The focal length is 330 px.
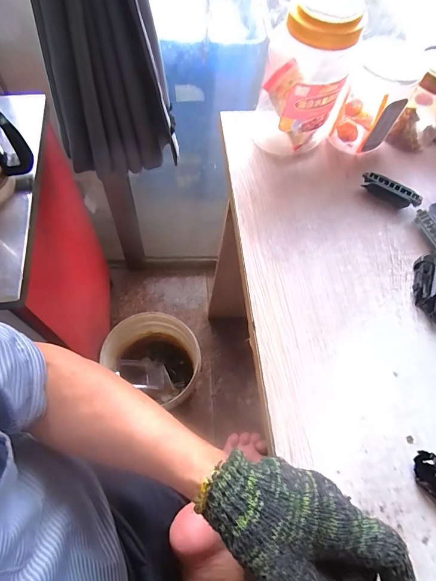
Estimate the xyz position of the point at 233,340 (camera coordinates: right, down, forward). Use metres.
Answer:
(0.049, 0.170, 1.122)

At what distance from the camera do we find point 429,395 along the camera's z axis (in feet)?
1.193

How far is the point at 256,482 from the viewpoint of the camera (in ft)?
0.823

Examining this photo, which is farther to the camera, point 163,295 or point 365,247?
point 163,295

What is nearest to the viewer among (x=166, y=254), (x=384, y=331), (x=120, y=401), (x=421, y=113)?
(x=120, y=401)

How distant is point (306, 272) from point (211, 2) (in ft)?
2.152

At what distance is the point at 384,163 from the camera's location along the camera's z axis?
513 mm

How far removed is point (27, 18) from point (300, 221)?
0.636 m

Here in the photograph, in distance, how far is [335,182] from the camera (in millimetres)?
486

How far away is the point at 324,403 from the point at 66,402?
257 mm

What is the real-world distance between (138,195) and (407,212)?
991mm

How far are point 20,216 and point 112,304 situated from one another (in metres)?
0.738

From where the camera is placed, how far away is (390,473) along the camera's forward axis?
324 mm

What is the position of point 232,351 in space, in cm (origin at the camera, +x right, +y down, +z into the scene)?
(4.6, 20.7, 111.5)

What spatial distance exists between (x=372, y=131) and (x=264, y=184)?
0.527 feet

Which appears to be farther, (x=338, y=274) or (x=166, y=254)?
(x=166, y=254)

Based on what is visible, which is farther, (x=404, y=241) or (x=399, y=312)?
(x=404, y=241)

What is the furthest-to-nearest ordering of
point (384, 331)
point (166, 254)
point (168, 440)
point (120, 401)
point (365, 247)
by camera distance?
point (166, 254), point (365, 247), point (384, 331), point (120, 401), point (168, 440)

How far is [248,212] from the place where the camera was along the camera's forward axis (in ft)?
1.466

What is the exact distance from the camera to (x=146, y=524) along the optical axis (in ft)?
1.336

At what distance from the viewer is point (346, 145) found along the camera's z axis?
1.639 feet

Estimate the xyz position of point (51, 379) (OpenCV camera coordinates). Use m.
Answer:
(-0.164, 0.088, 0.315)

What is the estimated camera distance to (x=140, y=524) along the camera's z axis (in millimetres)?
405
